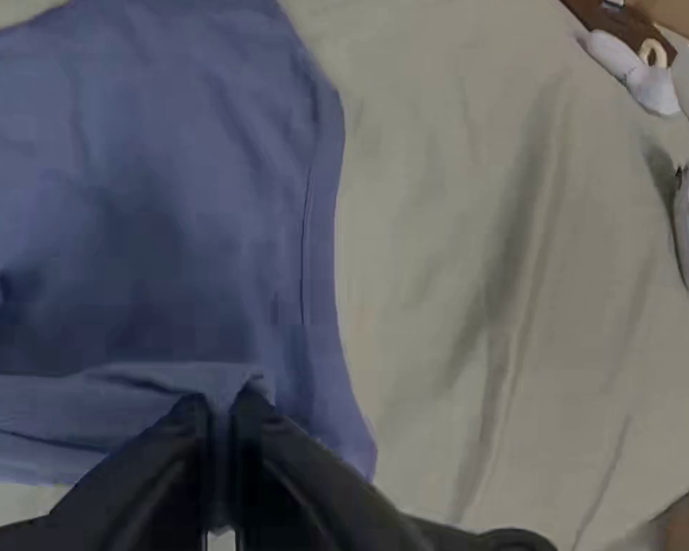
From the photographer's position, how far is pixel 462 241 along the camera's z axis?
25.2 centimetres

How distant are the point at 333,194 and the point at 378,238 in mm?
38

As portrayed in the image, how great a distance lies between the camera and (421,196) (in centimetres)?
25.8

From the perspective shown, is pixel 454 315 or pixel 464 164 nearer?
pixel 454 315

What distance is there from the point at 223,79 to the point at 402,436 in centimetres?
24.7

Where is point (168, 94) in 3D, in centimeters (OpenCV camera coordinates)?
(-11.2, -12.2, 23.0)

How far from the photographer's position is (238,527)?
86 millimetres

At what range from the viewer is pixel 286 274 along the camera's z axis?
20.6cm

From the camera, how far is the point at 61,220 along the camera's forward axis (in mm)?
189

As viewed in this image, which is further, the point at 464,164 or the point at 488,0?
the point at 488,0

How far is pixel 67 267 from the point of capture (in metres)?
0.180

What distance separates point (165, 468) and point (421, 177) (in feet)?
0.778

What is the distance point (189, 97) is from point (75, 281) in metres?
0.142

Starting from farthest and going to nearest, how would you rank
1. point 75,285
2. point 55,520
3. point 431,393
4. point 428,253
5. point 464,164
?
point 464,164 > point 428,253 > point 431,393 > point 75,285 > point 55,520

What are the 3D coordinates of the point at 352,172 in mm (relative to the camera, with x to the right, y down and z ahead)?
(7, -65, 255)

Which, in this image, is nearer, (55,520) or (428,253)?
(55,520)

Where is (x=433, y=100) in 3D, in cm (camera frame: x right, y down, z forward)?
(7.6, -13.1, 29.4)

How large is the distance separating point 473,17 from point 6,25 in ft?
1.672

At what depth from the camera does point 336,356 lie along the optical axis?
203 millimetres

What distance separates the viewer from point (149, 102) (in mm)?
226

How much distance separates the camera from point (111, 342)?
168mm

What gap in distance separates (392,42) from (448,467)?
31.8 centimetres

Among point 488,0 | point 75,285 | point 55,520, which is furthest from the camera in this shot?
point 488,0
